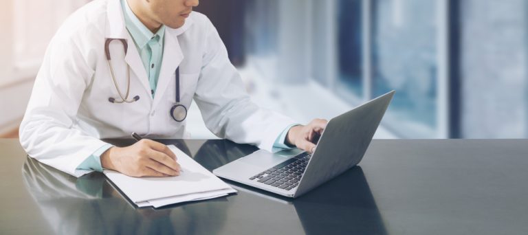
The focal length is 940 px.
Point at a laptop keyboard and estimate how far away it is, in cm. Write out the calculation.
Pixel: (284, 173)
Edge pixels: (250, 179), (311, 157)
Apparent size = sqrt((311 - 250)^2 + (179 - 157)^2) = 65 px
Physical size ≈ 14.1 cm
Distance from the camera = focal length * physical size / apparent size = 940 * 14.1 / 65 = 203.9 cm
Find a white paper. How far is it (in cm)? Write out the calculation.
Pixel: (170, 185)
Edge pixels: (117, 186), (232, 187)
Apparent size = sqrt((232 - 117)^2 + (187 - 186)^2) = 115 px
Physical size ≈ 23.9 cm
Distance from the camera = focal length * physical size / apparent size = 940 * 23.9 / 115 = 195.4 cm
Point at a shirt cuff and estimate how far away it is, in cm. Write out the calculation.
Pixel: (95, 159)
Edge pixels: (78, 169), (111, 144)
Apparent size = sqrt((111 - 78)^2 + (169 - 144)^2) = 41 px
Physical size ≈ 9.2 cm
Distance from the camera = focal length * physical size / apparent size = 940 * 9.2 / 41 = 210.9 cm
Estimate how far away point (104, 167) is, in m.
2.087
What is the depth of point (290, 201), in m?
1.895
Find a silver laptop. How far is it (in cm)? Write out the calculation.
Pixel: (317, 163)
Edge pixels: (218, 176), (394, 92)
Apparent size = sqrt((394 - 218)^2 + (176 - 92)^2) = 195 px
Physical size ≈ 42.2 cm
Distance from the camera = focal length * physical size / apparent size = 940 * 42.2 / 195 = 203.4 cm
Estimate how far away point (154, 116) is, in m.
2.624
